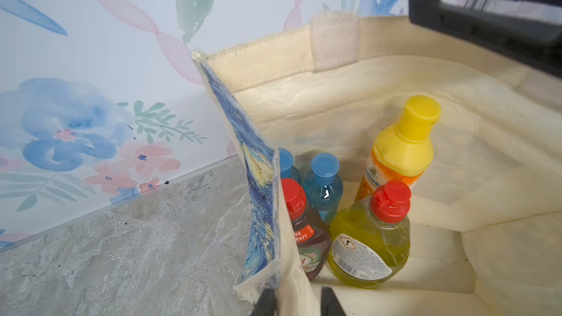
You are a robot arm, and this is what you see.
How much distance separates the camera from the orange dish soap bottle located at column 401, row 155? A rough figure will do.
around 20 cm

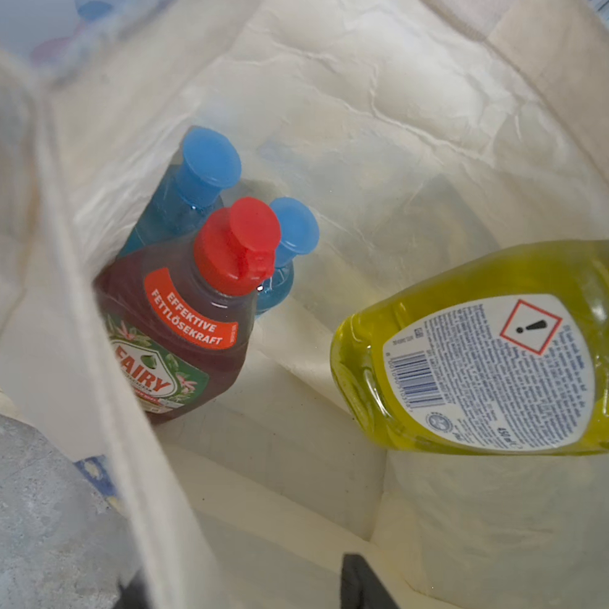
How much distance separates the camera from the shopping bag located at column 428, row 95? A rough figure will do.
around 19 cm

